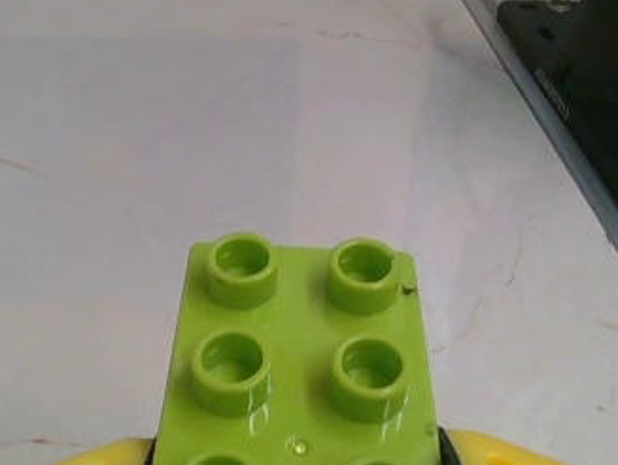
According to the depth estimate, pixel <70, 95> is 33.6 centimetres from the camera.
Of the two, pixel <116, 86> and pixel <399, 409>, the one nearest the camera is pixel <399, 409>.
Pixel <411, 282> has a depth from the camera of 10.1 centimetres.
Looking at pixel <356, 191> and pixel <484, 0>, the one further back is pixel <484, 0>.
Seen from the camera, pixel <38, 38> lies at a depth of 37.6 centimetres.
